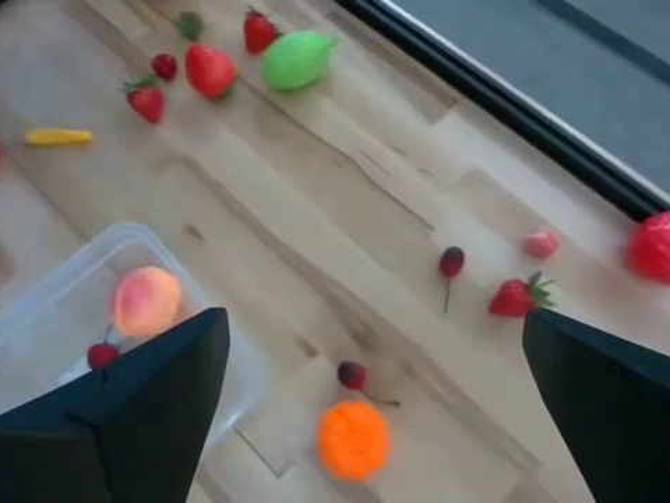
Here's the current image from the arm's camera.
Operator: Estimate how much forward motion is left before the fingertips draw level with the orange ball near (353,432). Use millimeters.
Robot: 153 mm
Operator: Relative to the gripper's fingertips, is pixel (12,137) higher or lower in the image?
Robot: higher
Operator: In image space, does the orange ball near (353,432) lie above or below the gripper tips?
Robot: below
